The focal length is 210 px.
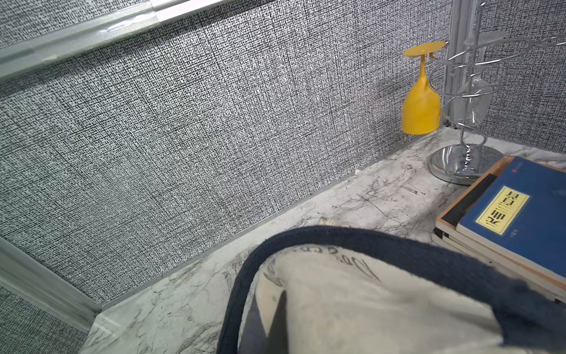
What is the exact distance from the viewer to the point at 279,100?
1.666 feet

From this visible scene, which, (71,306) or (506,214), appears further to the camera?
(71,306)

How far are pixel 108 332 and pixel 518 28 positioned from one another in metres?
1.142

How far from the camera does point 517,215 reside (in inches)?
10.97

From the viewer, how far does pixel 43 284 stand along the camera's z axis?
1.458 ft

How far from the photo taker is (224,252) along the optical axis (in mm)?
519

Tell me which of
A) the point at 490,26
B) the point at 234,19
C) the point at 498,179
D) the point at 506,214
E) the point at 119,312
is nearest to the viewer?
the point at 506,214

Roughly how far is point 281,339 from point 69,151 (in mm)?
531

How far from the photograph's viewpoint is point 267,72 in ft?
1.558

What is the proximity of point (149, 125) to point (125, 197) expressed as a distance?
6.43 inches

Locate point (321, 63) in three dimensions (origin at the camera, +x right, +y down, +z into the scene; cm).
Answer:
(9.5, -26.0, 50.8)

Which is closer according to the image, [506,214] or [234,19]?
[506,214]

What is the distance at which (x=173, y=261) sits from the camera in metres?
0.556

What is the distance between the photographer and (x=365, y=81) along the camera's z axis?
566 millimetres

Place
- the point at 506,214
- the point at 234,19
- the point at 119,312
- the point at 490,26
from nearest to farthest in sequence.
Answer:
1. the point at 506,214
2. the point at 234,19
3. the point at 119,312
4. the point at 490,26

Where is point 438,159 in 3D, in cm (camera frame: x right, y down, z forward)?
(40.7, -4.1, 53.0)

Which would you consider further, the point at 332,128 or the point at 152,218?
the point at 332,128

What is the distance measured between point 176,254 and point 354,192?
505 millimetres

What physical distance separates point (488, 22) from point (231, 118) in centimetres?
70.3

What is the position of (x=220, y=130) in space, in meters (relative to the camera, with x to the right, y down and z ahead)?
(-0.145, -0.101, 0.484)

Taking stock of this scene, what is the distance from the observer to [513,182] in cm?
32.0

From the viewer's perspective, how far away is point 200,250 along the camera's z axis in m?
0.573

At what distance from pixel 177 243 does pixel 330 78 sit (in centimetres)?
56.6
